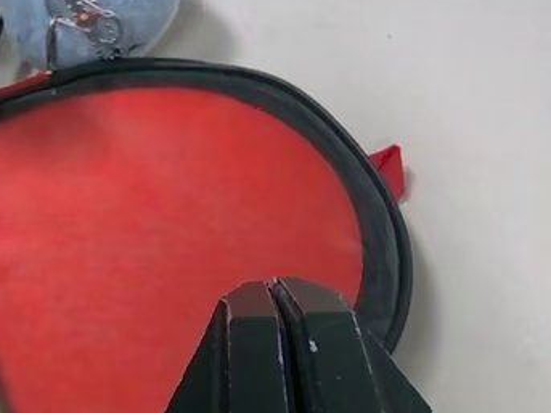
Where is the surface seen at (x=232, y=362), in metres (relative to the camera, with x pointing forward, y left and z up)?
(0.070, 0.005, -0.018)

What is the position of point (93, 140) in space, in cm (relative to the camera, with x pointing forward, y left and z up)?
(23.8, 7.0, 2.5)

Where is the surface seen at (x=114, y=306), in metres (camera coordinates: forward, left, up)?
(0.204, 0.053, -0.033)

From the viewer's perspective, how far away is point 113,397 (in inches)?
7.35

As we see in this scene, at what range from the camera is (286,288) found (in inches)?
3.42

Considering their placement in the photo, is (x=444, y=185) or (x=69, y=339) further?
(x=444, y=185)

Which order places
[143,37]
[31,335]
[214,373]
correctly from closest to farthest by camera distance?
[214,373]
[31,335]
[143,37]

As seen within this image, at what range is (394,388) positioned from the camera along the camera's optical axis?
72mm

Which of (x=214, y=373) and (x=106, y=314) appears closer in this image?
(x=214, y=373)

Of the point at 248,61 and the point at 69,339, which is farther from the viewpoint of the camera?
the point at 248,61

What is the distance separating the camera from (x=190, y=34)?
1.017 feet

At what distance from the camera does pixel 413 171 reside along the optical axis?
0.273 metres

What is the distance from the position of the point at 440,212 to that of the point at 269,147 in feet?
0.243

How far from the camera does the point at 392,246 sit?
22.9 centimetres

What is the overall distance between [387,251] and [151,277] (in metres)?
0.083

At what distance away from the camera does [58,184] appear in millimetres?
226

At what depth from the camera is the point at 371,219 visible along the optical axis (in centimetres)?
23.4

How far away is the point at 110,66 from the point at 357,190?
113 millimetres

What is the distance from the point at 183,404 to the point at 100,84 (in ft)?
0.681

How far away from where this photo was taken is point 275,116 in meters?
0.256

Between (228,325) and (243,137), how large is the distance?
0.579 feet

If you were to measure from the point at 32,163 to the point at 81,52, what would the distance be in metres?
0.057

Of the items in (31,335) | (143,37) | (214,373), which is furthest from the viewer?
(143,37)
